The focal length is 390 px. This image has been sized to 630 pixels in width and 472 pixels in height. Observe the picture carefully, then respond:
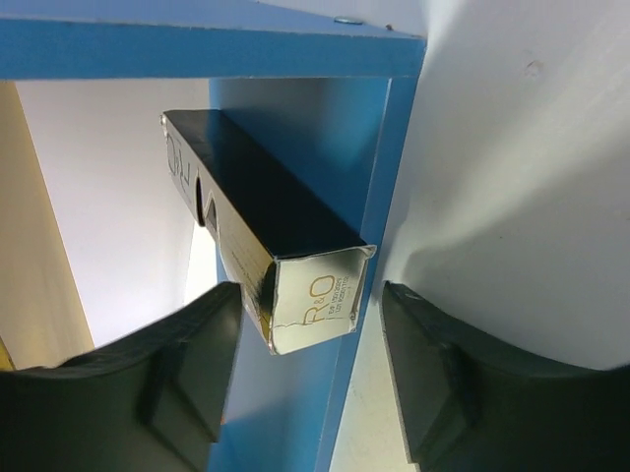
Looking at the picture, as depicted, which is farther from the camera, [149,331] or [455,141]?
[455,141]

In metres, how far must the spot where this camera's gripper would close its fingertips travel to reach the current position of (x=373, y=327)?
0.051

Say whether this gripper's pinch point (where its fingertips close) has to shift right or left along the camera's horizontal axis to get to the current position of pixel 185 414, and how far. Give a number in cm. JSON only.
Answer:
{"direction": "left", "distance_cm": 2.7}

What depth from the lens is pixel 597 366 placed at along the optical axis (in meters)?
0.095

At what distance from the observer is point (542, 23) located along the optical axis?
92 millimetres

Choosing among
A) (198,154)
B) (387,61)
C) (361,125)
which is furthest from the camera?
(198,154)

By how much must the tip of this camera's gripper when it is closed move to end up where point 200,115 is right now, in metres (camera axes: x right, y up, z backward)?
(-0.074, 0.100, -0.113)

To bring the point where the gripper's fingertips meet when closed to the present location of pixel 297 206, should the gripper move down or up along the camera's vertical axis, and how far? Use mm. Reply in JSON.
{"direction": "up", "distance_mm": 31}

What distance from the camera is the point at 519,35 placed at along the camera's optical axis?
9.7 centimetres

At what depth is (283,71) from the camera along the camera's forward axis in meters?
0.103

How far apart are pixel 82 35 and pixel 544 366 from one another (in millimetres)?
110

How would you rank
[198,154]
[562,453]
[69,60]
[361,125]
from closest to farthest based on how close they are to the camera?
[562,453], [69,60], [361,125], [198,154]

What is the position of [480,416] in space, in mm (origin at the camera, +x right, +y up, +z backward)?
(28, -31, -65)

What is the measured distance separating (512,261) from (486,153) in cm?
3.2

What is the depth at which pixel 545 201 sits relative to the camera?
0.325 feet

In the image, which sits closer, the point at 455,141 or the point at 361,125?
the point at 455,141

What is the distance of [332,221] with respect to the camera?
0.514 ft

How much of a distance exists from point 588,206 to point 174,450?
0.110 meters

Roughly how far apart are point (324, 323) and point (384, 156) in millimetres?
69

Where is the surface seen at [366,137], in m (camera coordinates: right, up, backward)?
(0.019, 0.035, -0.140)

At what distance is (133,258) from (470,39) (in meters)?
0.551

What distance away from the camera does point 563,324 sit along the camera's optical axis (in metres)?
0.101

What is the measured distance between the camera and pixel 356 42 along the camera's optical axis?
0.109 m

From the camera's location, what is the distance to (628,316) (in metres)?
0.087

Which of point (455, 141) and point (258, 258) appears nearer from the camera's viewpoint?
point (455, 141)

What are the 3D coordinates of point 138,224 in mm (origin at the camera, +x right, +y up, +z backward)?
(-235, 13, -519)
